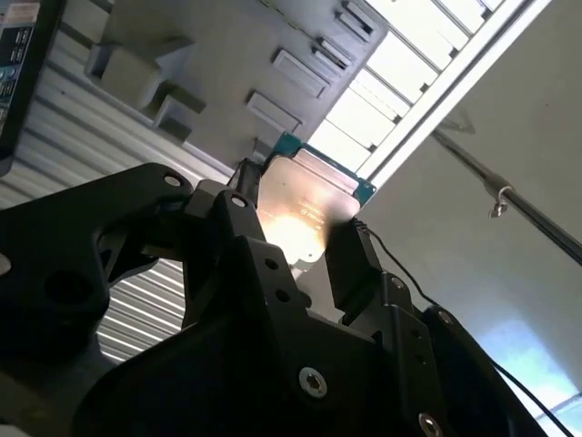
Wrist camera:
### I need to know if the surface at x=568, y=383 is closer than 400 centimeters to the camera.
yes

### Depth check: which is nearer the camera, the surface at x=251, y=126 or the surface at x=486, y=240?
surface at x=251, y=126

### At what distance from the camera does the fixture plate at x=210, y=74 appear? In cm, please. Leave out the unit.
35.0

### Do you have the cpu in sight?
yes

